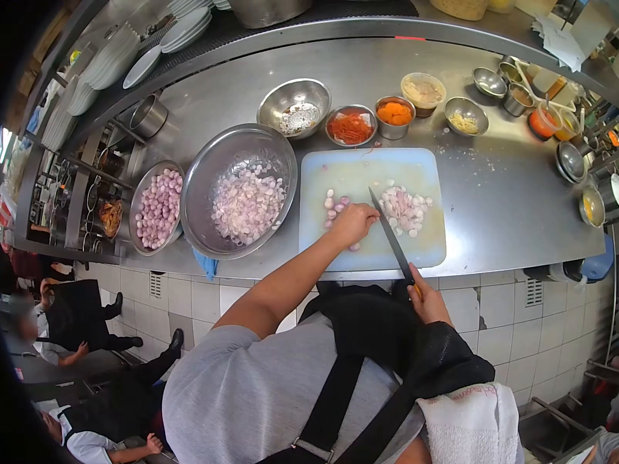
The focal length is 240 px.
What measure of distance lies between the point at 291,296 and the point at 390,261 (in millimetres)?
301

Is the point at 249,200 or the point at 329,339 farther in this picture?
the point at 249,200

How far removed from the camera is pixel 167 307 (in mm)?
1693

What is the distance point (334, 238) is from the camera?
1.661 feet

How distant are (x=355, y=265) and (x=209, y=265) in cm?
44.3

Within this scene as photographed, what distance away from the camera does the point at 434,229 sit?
558 millimetres

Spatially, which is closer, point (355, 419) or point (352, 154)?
point (355, 419)

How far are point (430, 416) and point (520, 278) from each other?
66.67 inches

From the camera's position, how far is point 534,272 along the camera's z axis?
1098 mm

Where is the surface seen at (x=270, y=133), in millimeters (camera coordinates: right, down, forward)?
(-110, -253, 581)

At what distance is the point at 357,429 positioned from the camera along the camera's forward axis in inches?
5.47

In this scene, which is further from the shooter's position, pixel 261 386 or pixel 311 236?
pixel 311 236

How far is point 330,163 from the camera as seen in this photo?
650mm

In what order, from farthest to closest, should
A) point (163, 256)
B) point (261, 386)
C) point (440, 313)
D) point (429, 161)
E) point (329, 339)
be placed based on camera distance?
point (163, 256)
point (429, 161)
point (440, 313)
point (329, 339)
point (261, 386)

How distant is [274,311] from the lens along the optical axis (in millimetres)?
410

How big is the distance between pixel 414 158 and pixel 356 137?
0.180 metres

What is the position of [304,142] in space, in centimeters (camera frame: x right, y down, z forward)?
(-2.4, -31.1, 79.6)

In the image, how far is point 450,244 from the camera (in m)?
0.569

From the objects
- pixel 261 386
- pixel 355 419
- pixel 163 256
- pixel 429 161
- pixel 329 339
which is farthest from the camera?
pixel 163 256

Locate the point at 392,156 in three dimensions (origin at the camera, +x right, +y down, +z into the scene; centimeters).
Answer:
(22.7, -21.4, 61.5)

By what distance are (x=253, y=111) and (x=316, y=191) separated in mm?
419

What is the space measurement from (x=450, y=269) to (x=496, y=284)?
1096 millimetres

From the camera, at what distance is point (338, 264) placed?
0.621 metres
